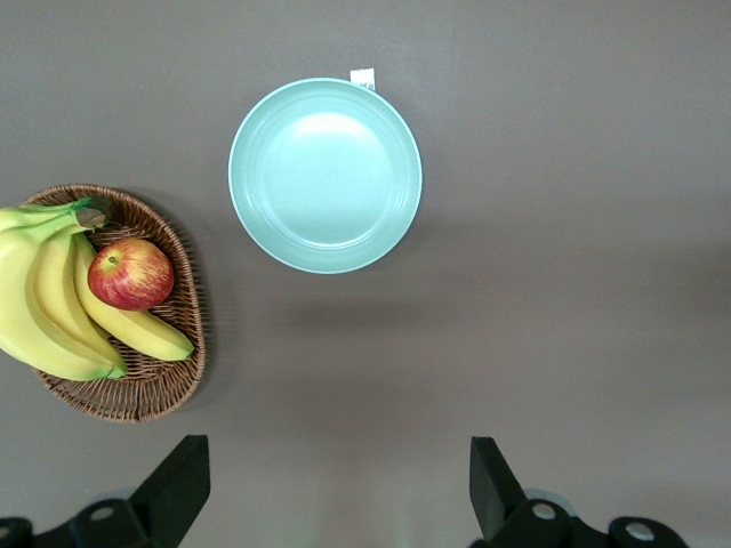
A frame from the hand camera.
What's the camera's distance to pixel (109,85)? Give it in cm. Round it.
45
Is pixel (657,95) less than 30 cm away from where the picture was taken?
No.
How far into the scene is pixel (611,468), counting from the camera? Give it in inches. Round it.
23
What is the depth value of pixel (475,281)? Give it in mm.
512
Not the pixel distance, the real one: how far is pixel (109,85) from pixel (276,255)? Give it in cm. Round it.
24
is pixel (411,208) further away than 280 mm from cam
Yes.
